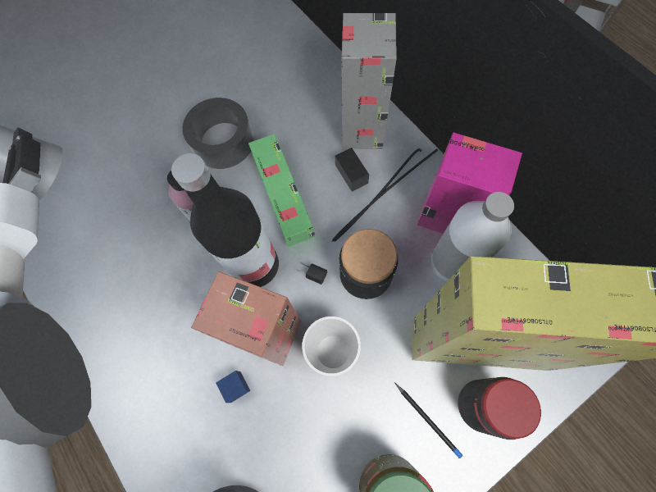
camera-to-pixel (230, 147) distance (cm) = 68.2
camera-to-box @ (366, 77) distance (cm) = 56.2
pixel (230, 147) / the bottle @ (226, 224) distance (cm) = 26.9
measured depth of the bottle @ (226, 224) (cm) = 45.4
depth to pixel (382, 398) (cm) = 59.4
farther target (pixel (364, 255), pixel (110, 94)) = pixel (110, 94)
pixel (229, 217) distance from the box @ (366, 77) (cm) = 27.2
